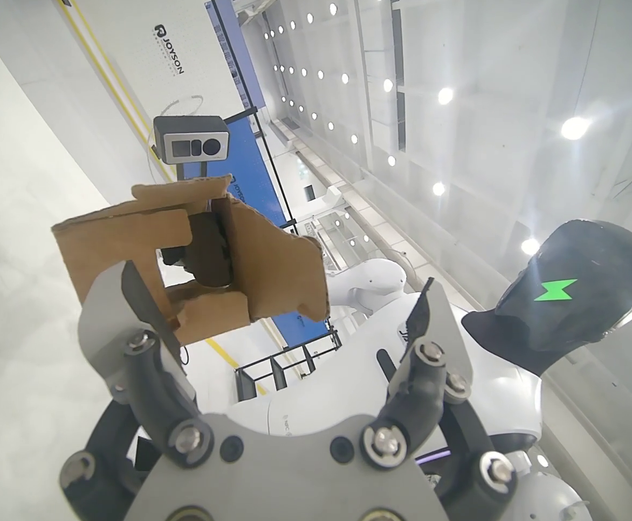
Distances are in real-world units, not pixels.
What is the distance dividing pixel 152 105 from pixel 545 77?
4.038m

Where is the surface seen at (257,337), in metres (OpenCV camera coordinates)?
(-0.854, 1.121, 3.691)

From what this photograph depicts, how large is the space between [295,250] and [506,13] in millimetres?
4281

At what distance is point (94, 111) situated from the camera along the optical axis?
175.9 cm

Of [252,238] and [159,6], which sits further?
[159,6]

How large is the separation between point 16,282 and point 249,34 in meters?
7.951

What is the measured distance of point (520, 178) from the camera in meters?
3.448

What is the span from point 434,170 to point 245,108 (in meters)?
3.320

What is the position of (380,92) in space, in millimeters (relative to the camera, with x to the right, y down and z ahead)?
(1192, -3098, 4873)

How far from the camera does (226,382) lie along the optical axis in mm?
2165

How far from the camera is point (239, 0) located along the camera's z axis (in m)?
4.847

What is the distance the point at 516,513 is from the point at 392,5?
5.572 m

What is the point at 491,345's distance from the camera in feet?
1.399

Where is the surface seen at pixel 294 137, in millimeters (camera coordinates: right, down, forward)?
(-583, -3392, 7103)

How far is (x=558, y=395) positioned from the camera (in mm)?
3666

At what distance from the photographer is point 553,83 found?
2.703 meters

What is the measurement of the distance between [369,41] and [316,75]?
1.939 metres

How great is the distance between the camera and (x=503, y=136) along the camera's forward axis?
11.146ft

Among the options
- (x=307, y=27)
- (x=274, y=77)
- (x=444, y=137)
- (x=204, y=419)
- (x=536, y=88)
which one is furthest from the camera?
(x=274, y=77)

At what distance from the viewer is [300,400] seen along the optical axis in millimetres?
491

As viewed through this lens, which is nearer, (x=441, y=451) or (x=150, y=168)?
(x=441, y=451)

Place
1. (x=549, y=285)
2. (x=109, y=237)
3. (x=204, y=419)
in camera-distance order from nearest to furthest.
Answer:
1. (x=204, y=419)
2. (x=109, y=237)
3. (x=549, y=285)

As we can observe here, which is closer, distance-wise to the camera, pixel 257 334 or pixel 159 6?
pixel 159 6
